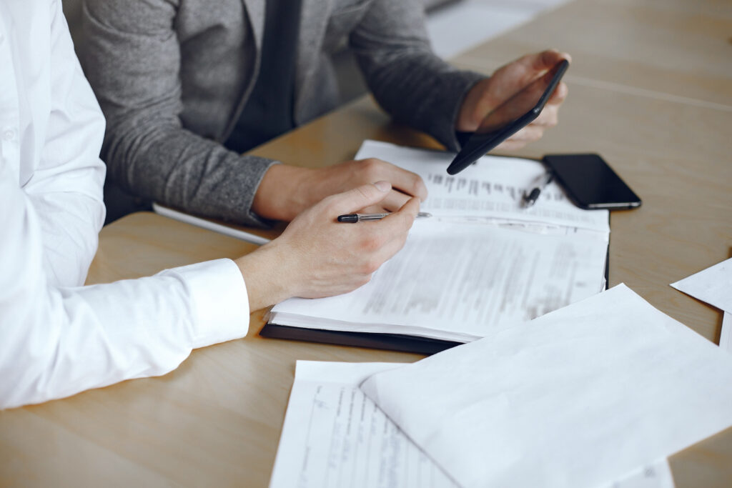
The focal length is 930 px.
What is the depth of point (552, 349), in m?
0.747
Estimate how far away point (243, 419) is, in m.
0.704
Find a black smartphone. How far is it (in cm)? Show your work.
Position in the image: (509, 118)
Endpoints: (447, 172), (569, 63)
Apparent size = √((569 - 447)² + (172 - 63)²) = 164 px
Actual size ≈ 17.0 cm
Depth = focal length · actual size / apparent size = 930 · 17.0 / 164 = 96.4 cm
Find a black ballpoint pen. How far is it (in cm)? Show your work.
Position in the image: (371, 216)
Endpoints: (338, 218), (431, 214)
Apparent size = √((431 - 338)² + (218 - 214)²) = 93 px
Actual size ≈ 8.1 cm
Depth = focal length · actual size / apparent size = 930 · 8.1 / 93 = 81.0 cm
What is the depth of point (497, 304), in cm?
80.0
